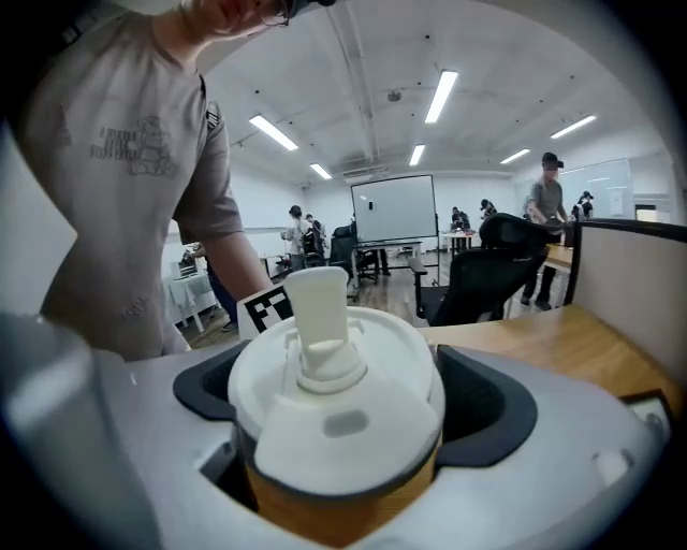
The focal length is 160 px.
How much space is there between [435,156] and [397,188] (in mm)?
3933

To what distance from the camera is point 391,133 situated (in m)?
3.460

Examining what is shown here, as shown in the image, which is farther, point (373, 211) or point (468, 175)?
point (468, 175)

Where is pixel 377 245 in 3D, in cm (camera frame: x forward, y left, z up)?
(256.8, -56.6, 37.8)

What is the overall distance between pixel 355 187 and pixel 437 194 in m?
3.880

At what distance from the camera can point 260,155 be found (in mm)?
3374

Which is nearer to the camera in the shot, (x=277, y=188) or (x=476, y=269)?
(x=476, y=269)

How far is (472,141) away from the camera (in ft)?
10.976

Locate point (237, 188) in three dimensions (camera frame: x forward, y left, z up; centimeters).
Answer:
(321.9, 247.2, 190.1)

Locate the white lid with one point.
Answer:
[332, 397]

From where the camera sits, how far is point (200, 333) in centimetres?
171.6

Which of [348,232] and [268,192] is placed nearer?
[348,232]

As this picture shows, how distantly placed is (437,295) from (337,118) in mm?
3859

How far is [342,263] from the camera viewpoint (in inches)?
79.72

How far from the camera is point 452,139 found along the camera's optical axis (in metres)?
3.480

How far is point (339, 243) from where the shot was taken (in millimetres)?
2396

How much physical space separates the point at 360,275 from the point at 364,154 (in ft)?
12.806

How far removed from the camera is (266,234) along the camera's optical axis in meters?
4.231
